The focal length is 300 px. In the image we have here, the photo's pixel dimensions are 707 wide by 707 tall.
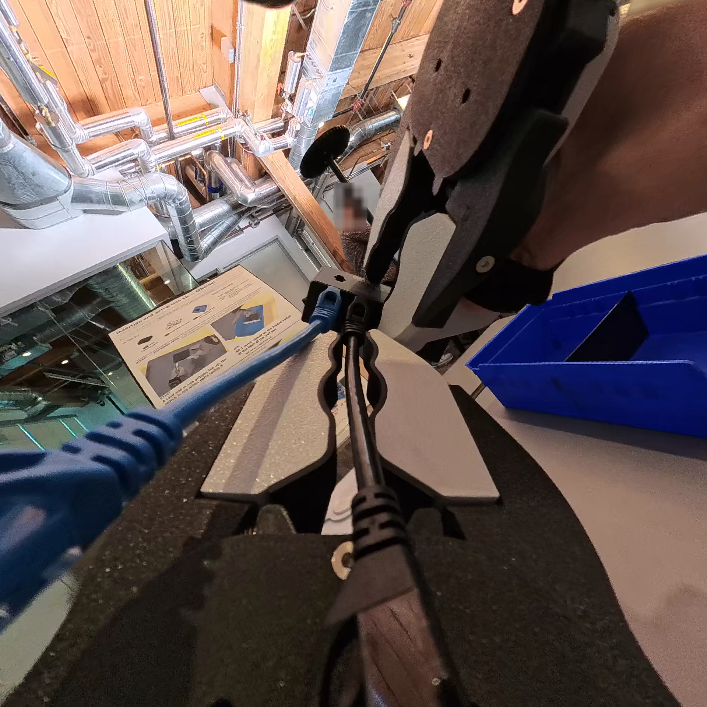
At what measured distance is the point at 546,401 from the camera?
1.372ft

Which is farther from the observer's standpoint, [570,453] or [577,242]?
[570,453]

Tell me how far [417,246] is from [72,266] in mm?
3071

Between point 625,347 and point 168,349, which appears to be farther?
point 168,349

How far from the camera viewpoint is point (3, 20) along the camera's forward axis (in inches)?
49.03

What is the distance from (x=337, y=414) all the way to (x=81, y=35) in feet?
10.431

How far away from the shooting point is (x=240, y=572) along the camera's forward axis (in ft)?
0.156

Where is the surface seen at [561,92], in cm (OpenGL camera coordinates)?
(5.1, 6.4, -7.2)

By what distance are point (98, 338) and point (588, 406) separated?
6.298 meters

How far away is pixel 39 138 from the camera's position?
2280 millimetres

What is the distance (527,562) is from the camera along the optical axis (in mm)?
53

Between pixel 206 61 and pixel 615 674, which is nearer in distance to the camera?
pixel 615 674

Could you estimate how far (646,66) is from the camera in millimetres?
79

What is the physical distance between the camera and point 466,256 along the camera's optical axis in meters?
0.091

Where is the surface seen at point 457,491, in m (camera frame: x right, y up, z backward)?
(0.023, -0.030, -0.065)

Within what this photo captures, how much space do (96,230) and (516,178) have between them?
3.186 meters

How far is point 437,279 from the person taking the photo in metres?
0.105
